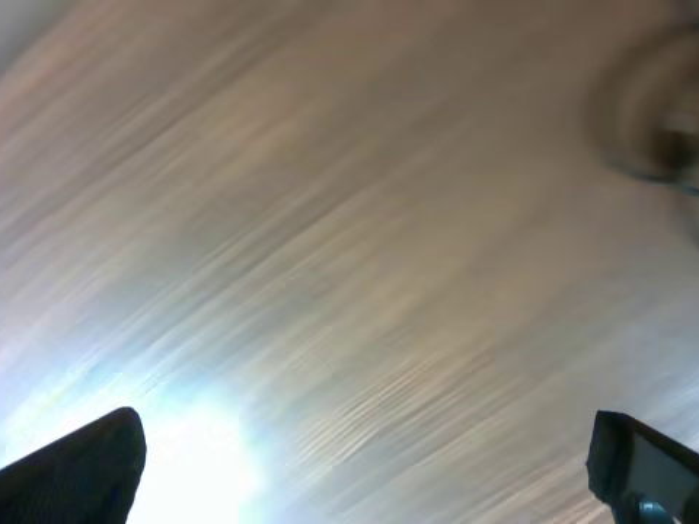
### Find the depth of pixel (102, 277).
35.4 centimetres

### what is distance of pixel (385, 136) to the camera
32.0 centimetres

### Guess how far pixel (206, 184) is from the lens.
34.1 centimetres

